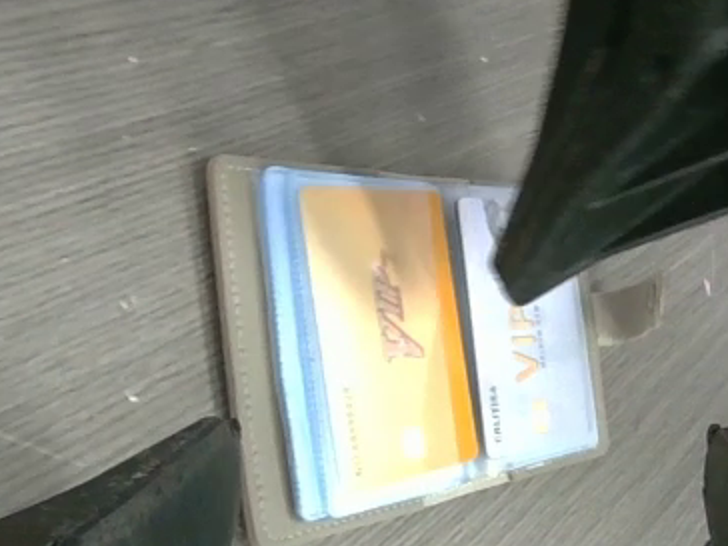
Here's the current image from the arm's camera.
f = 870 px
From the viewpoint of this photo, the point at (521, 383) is 0.29 m away.
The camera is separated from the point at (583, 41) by 0.20 m.
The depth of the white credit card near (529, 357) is 0.29 m.
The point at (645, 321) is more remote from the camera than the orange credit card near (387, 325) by 0.07 m.
